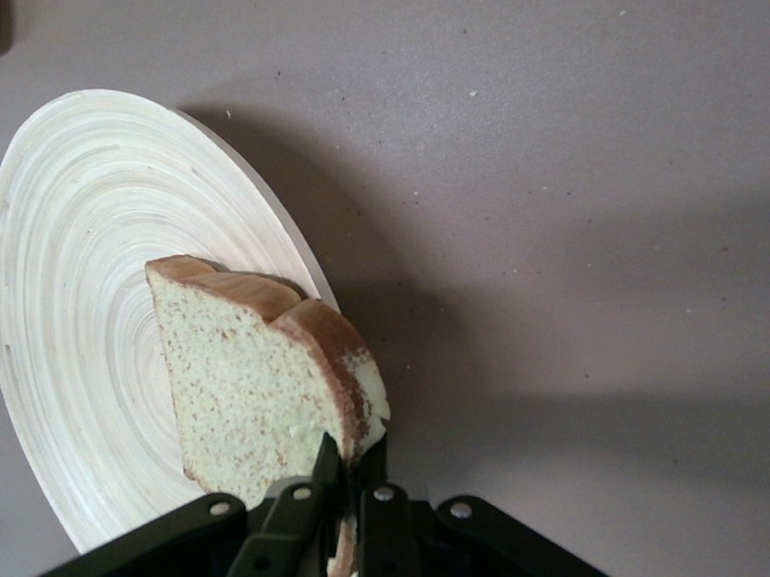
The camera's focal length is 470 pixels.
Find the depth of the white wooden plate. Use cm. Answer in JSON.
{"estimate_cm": 22.6}
